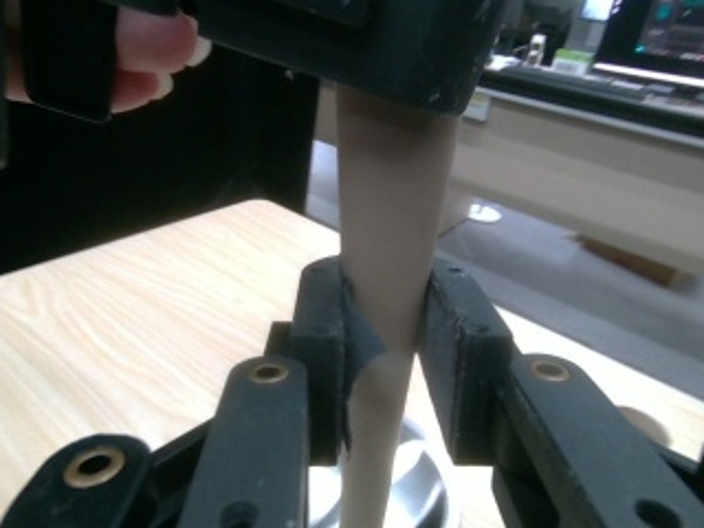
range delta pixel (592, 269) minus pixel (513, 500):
199.7 centimeters
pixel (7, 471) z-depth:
29.7 centimeters
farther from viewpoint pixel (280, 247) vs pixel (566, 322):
pixel (566, 322)
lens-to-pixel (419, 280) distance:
8.9 centimeters
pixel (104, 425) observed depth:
33.6 centimeters
